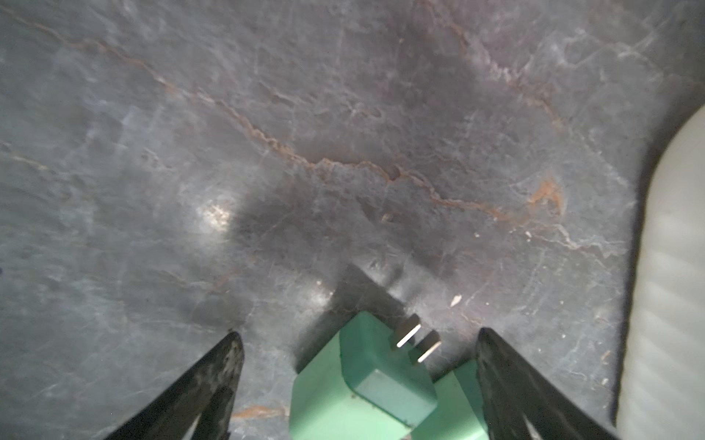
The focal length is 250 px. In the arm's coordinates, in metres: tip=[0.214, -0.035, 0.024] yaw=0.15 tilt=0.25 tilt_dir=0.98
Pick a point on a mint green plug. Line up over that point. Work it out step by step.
Mint green plug: at (354, 381)
Spot straight below the gripper: (354, 354)
Error right in the image ≈ -0.001 m
Error up in the image ≈ -0.003 m
Image right, in the arm's axes = (cos(yaw), sin(yaw)) = (cos(0.15), sin(0.15)) = (0.989, 0.149)
Image up, in the arm's axes = (-sin(yaw), cos(yaw)) = (-0.149, 0.989)
Move = error right × image right + error up × image up = -0.001 × (0.989, 0.149) + (-0.003) × (-0.149, 0.989) = (-0.001, -0.003) m
Target = tip + move = (0.214, -0.035) + (-0.001, -0.003) = (0.213, -0.038) m
Distance to move = √((-0.001)² + (-0.003)²) = 0.003 m
Lined up already (within 0.02 m)? 0.003 < 0.02, so yes
